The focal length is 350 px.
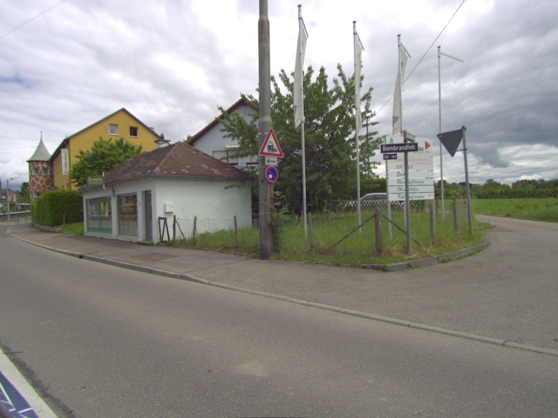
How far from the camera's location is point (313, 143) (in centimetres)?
1517

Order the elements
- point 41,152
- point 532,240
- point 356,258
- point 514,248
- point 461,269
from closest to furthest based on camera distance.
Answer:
1. point 461,269
2. point 356,258
3. point 514,248
4. point 532,240
5. point 41,152

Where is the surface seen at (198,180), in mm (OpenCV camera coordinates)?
(-3412, -1177, 14726)

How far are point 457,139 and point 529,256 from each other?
3.72 meters

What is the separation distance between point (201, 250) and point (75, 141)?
29.6 m

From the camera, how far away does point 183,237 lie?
12281mm

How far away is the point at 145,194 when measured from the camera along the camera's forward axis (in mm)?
14388

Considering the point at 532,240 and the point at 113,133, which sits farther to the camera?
the point at 113,133

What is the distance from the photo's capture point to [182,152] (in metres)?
15.9

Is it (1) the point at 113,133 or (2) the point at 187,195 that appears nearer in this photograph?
(2) the point at 187,195

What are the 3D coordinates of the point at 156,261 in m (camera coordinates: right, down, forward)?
(-3.35, 1.39, 9.46)

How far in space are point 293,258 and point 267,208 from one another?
1429cm

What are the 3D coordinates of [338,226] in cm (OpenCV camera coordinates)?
(237, 68, 1388)

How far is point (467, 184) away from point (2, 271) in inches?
508

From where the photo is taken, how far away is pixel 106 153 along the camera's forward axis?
2547 cm

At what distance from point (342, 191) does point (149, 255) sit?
1000 cm

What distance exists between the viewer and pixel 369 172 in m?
14.7

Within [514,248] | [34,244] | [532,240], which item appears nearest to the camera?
[514,248]

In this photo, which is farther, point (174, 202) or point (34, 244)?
point (34, 244)

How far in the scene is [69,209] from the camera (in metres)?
25.1

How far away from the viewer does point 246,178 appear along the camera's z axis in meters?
16.3

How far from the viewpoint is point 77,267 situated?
9.77 metres

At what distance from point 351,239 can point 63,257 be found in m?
10.1
